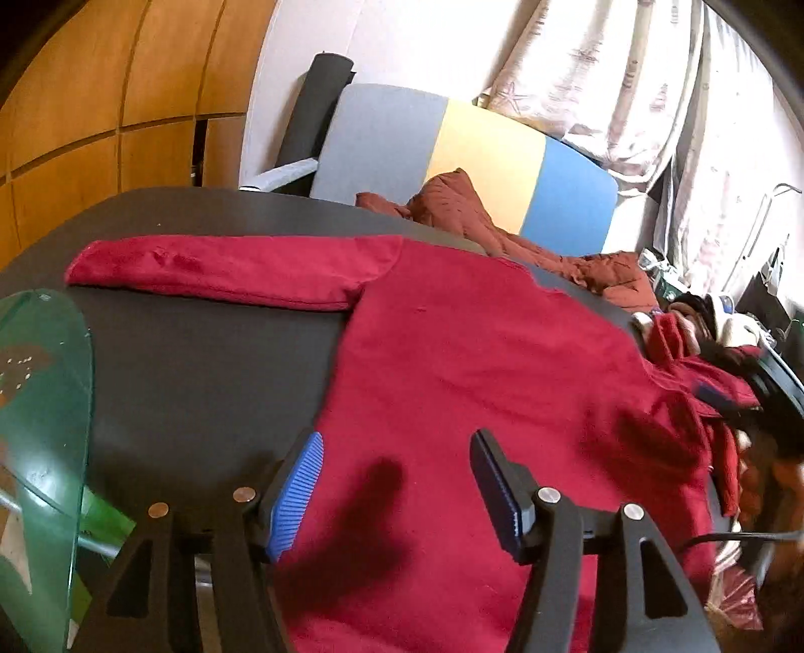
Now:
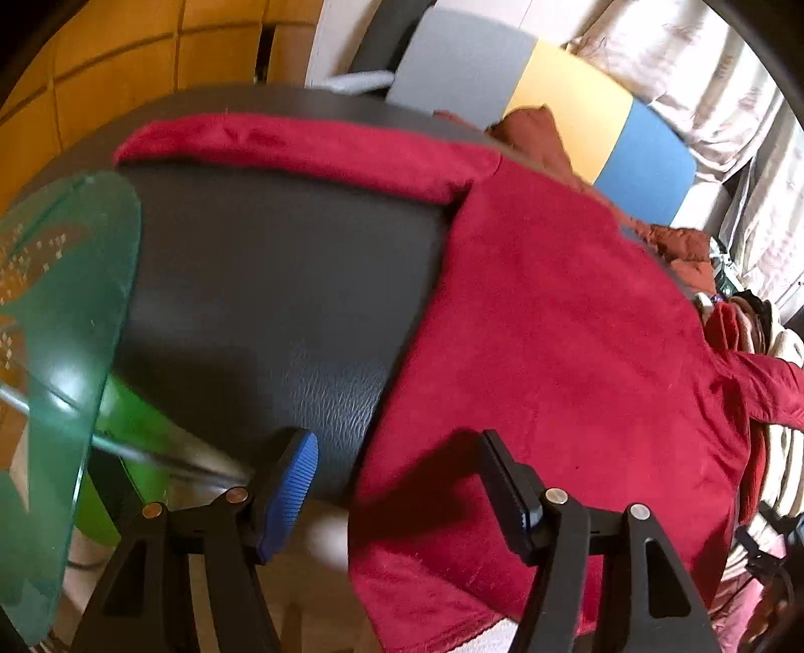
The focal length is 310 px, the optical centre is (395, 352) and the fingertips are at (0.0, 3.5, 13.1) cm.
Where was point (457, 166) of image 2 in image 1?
[360, 264]
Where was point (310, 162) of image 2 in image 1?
[223, 286]
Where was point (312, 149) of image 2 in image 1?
[225, 271]
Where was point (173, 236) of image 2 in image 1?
[120, 367]
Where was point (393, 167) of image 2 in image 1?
[297, 279]
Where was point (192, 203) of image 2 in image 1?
[132, 334]
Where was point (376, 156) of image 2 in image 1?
[282, 270]
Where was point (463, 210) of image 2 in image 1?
[355, 315]
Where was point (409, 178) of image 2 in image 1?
[310, 290]
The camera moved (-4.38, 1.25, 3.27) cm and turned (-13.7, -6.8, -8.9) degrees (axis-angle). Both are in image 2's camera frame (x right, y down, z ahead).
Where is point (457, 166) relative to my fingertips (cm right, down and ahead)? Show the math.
In image 1: (360, 264)
Lens distortion: too large to triangulate
Depth: about 24.7 cm
Right of the camera: about 5.8 cm
Down from the camera: about -17.4 cm
Offset = (right, down, depth) - fingertips = (5.8, -17.4, 24.7) - (0.0, 3.5, 13.1) = (5.8, -20.9, 11.6) cm
Between the fingers? no
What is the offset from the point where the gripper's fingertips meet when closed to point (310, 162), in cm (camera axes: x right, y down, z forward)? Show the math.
In image 1: (223, 286)
Lens distortion: too large to triangulate
Depth: about 21.0 cm
Right of the camera: about -6.8 cm
Down from the camera: about -15.4 cm
Offset = (right, down, depth) - fingertips = (-6.8, -15.4, 21.0) - (0.0, 3.5, 13.1) = (-6.8, -18.9, 7.9) cm
Between the fingers? no
